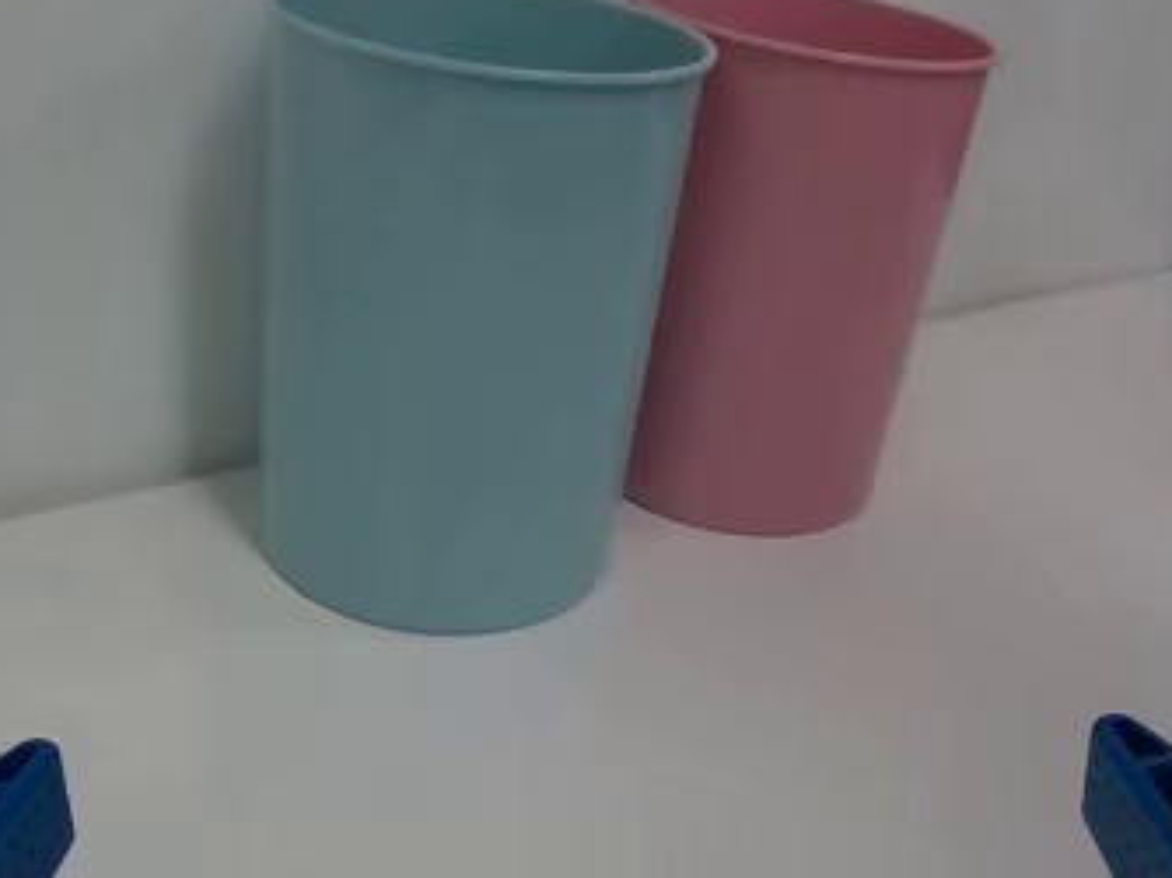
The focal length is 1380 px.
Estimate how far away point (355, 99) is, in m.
0.444
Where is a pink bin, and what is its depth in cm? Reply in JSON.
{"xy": [820, 183], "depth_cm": 55.3}
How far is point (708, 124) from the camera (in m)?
0.558
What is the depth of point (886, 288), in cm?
58.6
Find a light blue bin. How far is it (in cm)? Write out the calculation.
Pixel: (470, 246)
Endpoints: (267, 287), (647, 325)
Apparent span = √((647 - 267)² + (325 - 287)²) = 382 px
Real span ≈ 13.8 cm
Distance from the camera = focal length × real span / apparent span = 1380 × 13.8 / 382 = 49.9 cm
